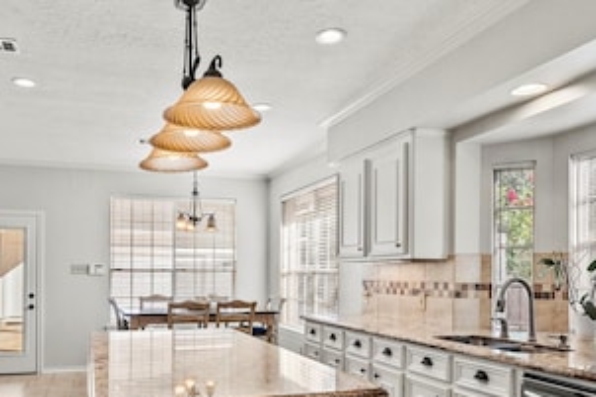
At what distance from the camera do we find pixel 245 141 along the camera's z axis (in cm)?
584

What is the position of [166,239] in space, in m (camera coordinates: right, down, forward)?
(-1.76, 0.57, 7.30)

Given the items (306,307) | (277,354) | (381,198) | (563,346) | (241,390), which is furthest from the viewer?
(306,307)

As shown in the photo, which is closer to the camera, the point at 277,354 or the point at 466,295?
the point at 277,354

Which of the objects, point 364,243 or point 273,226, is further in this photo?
point 273,226

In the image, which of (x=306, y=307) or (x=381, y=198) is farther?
(x=306, y=307)

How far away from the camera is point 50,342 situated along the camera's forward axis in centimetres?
657

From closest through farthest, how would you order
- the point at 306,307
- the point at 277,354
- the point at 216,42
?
the point at 277,354 → the point at 216,42 → the point at 306,307

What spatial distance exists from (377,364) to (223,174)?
4.60m

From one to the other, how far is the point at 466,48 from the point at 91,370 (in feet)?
8.69

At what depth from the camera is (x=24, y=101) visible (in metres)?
4.49

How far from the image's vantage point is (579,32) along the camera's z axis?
8.65ft

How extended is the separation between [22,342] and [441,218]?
17.3ft

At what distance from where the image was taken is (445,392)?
113 inches

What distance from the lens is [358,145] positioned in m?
4.60

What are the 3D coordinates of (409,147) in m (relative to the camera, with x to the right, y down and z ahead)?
(0.73, -0.32, 3.94)

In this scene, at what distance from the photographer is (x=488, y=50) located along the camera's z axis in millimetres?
3189

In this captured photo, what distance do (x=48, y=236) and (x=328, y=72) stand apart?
14.8ft

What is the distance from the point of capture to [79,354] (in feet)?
21.9

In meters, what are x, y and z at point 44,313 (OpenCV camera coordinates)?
(-3.16, 1.42, 6.58)

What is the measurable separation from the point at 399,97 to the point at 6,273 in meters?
5.16

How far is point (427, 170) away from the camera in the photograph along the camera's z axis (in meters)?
3.94

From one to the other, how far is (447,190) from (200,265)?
4317mm
